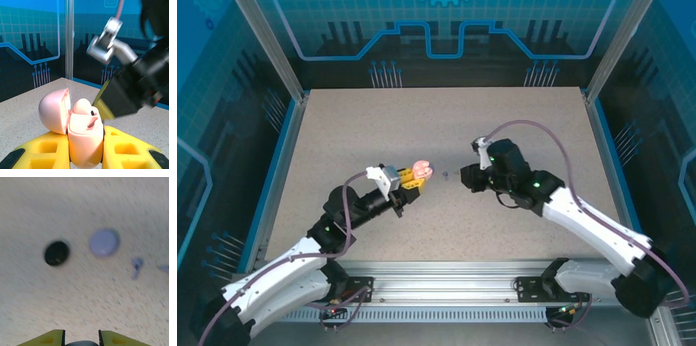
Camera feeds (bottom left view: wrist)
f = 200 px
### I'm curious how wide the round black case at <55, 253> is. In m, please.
approx. 0.046 m

